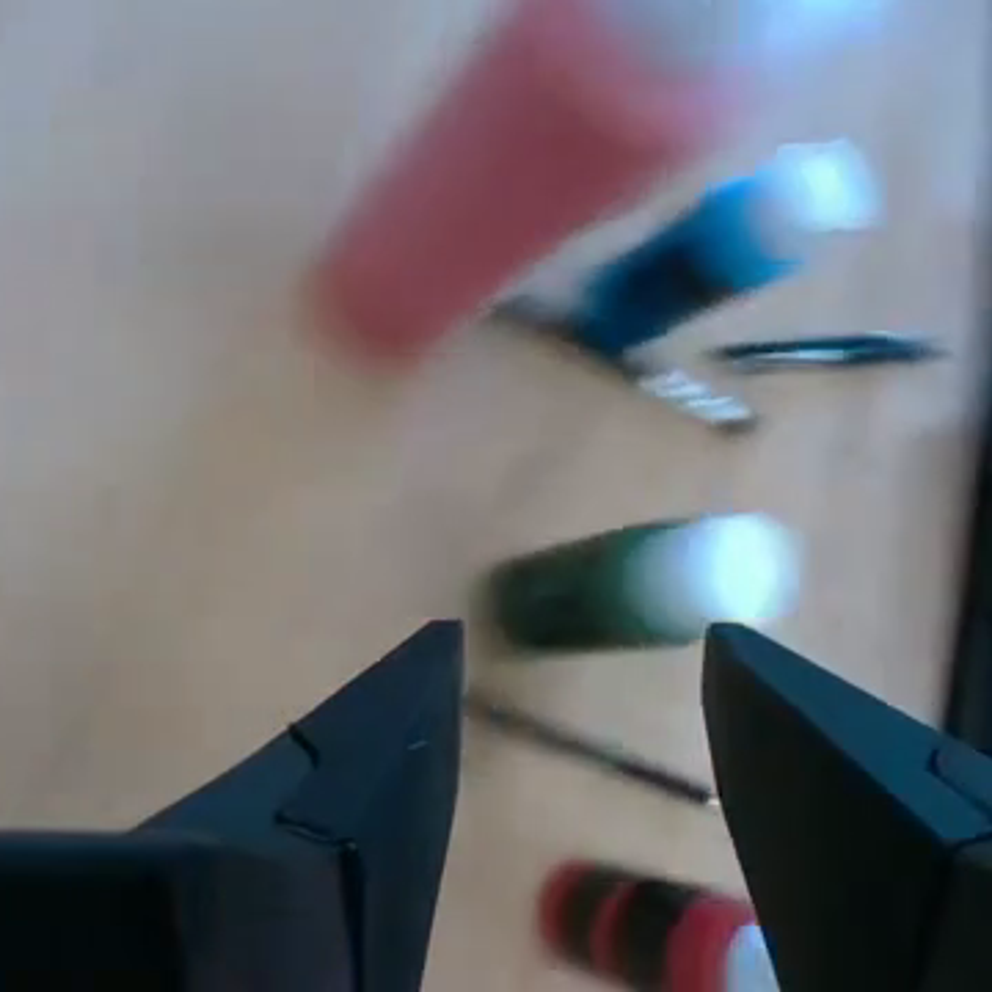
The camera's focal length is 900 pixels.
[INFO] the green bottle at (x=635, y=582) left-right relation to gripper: right
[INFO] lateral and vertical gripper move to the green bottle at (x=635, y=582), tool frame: right 2.3 centimeters, down 3.7 centimeters
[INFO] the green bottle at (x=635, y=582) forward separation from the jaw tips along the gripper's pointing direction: 10.1 centimeters
